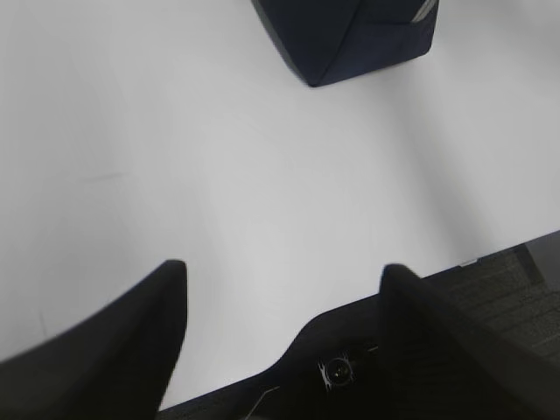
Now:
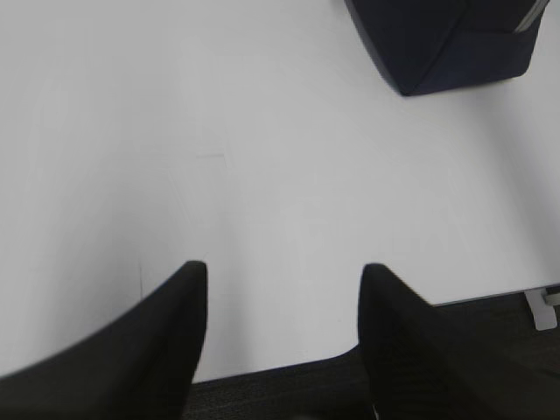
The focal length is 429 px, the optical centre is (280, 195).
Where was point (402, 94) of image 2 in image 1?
[310, 86]
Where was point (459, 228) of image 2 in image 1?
[374, 223]
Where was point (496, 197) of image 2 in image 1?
[407, 186]
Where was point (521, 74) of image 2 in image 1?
[424, 53]
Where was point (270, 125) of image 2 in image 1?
[173, 133]
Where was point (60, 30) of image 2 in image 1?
out of view
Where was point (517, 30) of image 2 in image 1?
[414, 20]
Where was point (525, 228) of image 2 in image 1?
[434, 215]
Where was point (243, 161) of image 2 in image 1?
[147, 177]
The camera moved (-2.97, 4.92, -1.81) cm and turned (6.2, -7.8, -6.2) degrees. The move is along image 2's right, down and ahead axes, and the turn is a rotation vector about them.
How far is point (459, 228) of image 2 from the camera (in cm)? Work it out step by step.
Match in image 1: (374, 223)
Lens distortion: small
Corrected for the turn = (374, 223) rotated by (-6.2, 7.8, 6.2) degrees = (433, 286)
Disparity in y = 286 - 228 = 58 px
Pixels from centre = 286 - 195 = 91 px
Depth = (focal length × move down - pixels from centre × move ahead) / disparity = (429 × 4.92 - 91 × (-1.81)) / 58 = (2110.68 - (-164.71)) / 58 = 2275.39 / 58 = 39.2 cm
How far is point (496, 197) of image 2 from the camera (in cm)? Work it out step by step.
Match in image 1: (407, 186)
Lens distortion: small
Corrected for the turn = (407, 186) rotated by (-6.2, 7.8, 6.2) degrees = (472, 251)
Disparity in y = 251 - 197 = 54 px
Pixels from centre = 251 - 195 = 56 px
Depth = (focal length × move down - pixels from centre × move ahead) / disparity = (429 × 4.92 - 56 × (-1.81)) / 54 = (2110.68 - (-101.36)) / 54 = 2212.04 / 54 = 41.0 cm
